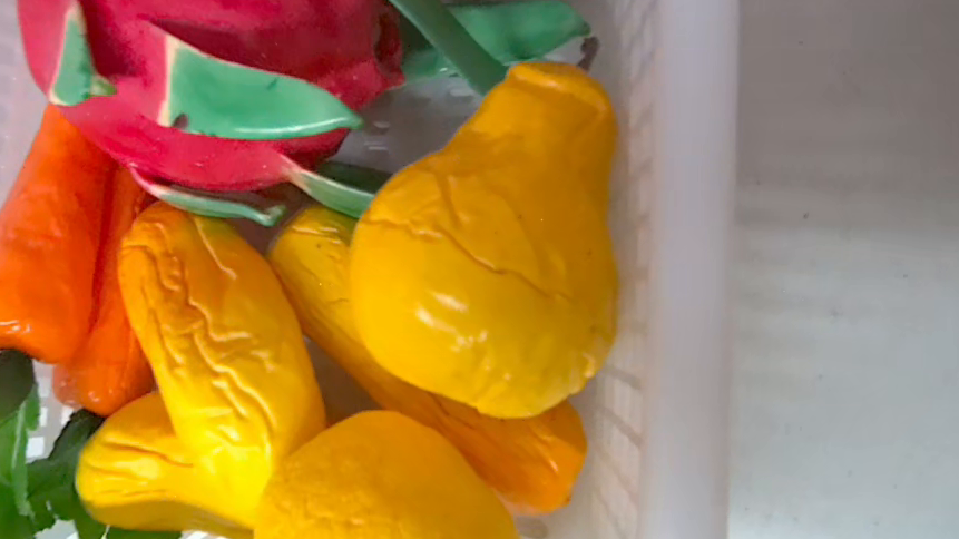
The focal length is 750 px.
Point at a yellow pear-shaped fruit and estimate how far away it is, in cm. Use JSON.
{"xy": [479, 247], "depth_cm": 16.2}
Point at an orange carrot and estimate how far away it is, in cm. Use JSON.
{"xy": [27, 303], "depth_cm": 24.4}
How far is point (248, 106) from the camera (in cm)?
20.2
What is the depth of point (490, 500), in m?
0.177
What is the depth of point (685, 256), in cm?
13.8
